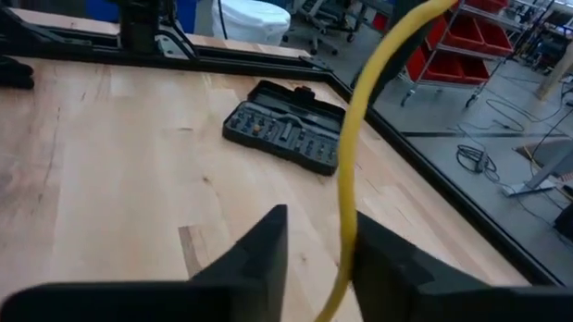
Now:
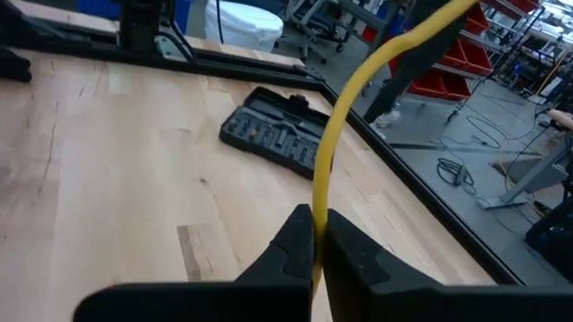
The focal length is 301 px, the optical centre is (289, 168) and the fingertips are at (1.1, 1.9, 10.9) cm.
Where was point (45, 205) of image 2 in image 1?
[45, 211]
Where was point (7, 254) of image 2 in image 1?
[6, 261]
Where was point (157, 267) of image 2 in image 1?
[158, 270]
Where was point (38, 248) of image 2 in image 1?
[37, 254]
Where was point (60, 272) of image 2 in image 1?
[59, 278]
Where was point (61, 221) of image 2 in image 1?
[60, 227]
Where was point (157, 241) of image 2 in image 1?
[158, 243]
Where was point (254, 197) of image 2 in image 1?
[258, 194]
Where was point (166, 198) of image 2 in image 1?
[167, 199]
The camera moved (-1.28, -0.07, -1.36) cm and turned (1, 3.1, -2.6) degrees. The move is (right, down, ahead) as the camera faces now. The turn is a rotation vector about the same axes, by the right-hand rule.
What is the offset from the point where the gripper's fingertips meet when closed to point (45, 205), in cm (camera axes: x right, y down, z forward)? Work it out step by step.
Match in image 1: (45, 211)
Lens distortion: small
Corrected for the turn = (45, 211) rotated by (-1, -3.1, 2.6) degrees = (14, 206)
Disparity in x = 14 - 45 = -31 px
Pixels from centre = 14 - 289 = -275 px
Depth = (focal length * move right - pixels from centre * move ahead) / disparity = (301 * (-1.28) - (-275) * (-1.36)) / (-31) = (-385.28 - 374) / (-31) = -759.28 / (-31) = 24.5 cm
Right of the camera: about -20.1 cm
Down from the camera: about 3.1 cm
Offset = (right, down, depth) - fingertips = (-20.1, 3.1, 24.5) - (1.1, 1.9, 10.9) = (-21.2, 1.2, 13.6) cm
Would closing now pinch that exact spot? no
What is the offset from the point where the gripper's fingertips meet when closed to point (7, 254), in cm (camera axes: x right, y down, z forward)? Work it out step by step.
Match in image 1: (6, 261)
Lens distortion: small
Corrected for the turn = (6, 261) rotated by (-1, -3.1, 2.6) degrees = (-32, 258)
Disparity in x = -32 - 7 = -39 px
Pixels from centre = -32 - 289 = -321 px
Depth = (focal length * move right - pixels from centre * move ahead) / disparity = (301 * (-1.28) - (-321) * (-1.36)) / (-39) = (-385.28 - 436.56) / (-39) = -821.84 / (-39) = 21.1 cm
Right of the camera = (x - centre x) * depth / focal length = (7 - 289) * 21.1 / 301 = -19.8 cm
Down from the camera = (y - centre y) * depth / focal length = (254 - 168) * 21.1 / 301 = 6.0 cm
Offset = (right, down, depth) - fingertips = (-19.8, 6.0, 21.1) - (1.1, 1.9, 10.9) = (-20.9, 4.1, 10.2) cm
Would closing now pinch that exact spot? no
